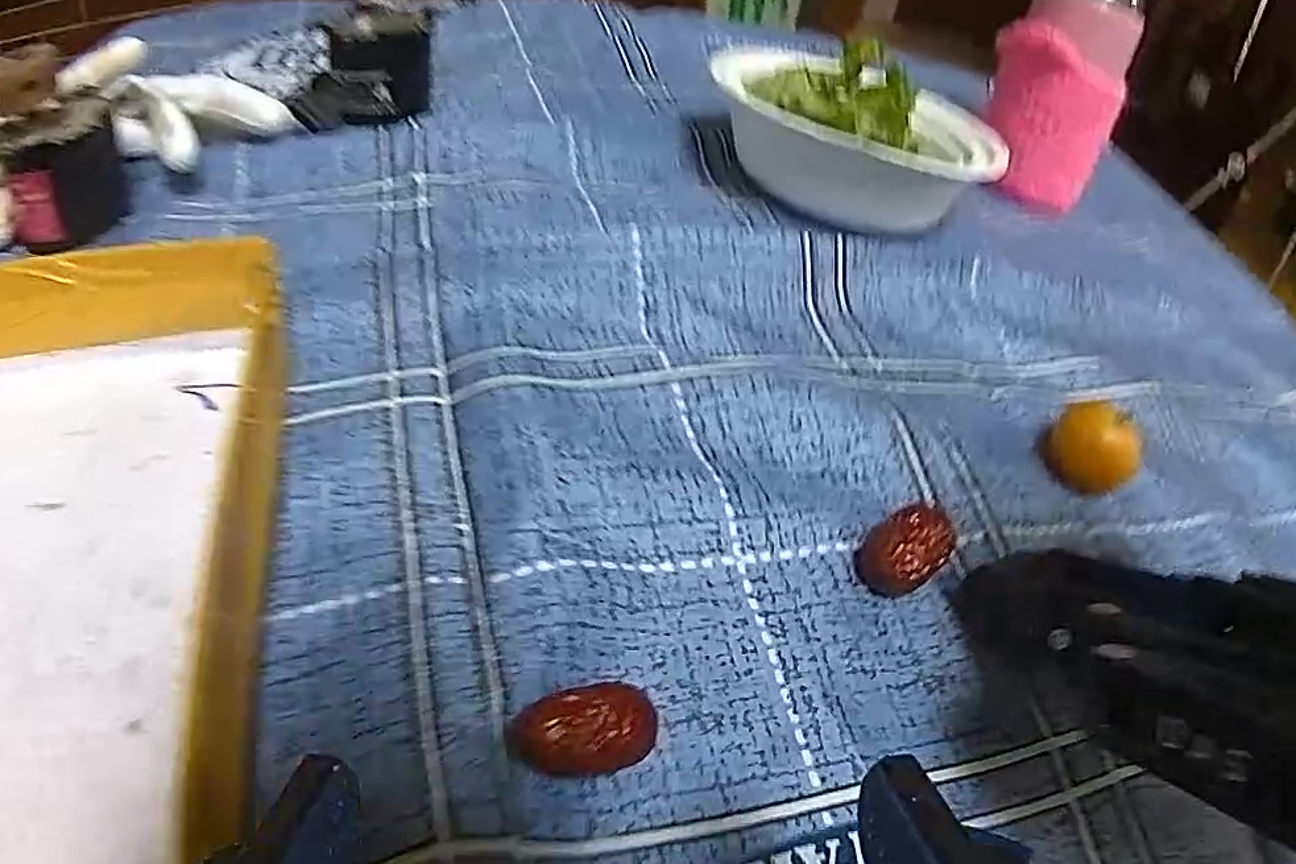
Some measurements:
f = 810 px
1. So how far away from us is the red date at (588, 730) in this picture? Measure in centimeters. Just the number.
15.9
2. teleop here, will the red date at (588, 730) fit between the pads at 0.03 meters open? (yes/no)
Yes
